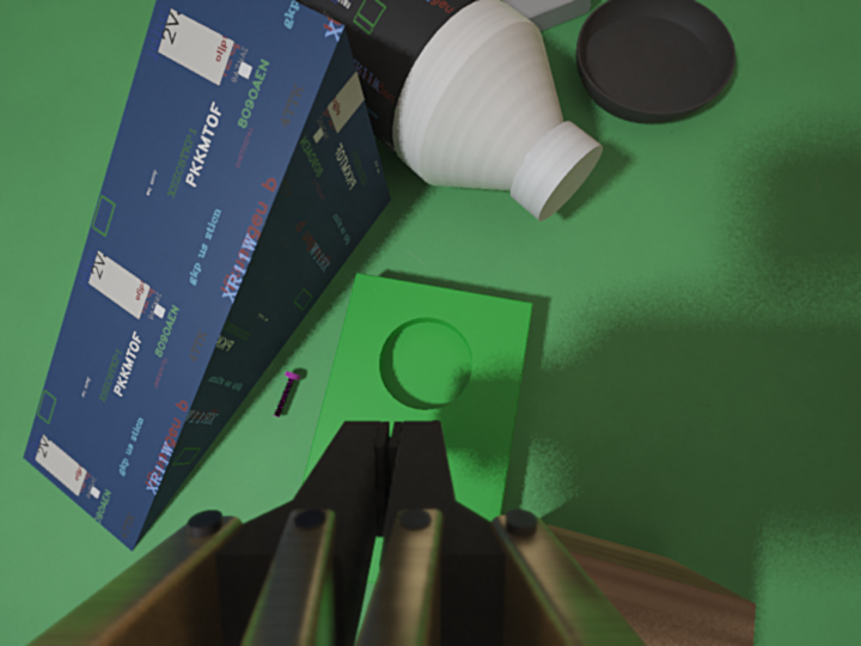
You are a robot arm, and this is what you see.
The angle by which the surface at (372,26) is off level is 33°.
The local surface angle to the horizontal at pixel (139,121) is 27°.
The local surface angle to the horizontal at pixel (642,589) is 0°.
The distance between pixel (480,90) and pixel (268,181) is 7 cm.
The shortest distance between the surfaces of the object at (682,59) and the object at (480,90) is 3 cm.
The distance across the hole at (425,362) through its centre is 3 cm.
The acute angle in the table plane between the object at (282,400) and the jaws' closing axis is 72°.
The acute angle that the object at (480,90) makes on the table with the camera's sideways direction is 46°.
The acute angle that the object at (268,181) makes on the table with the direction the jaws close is 57°.
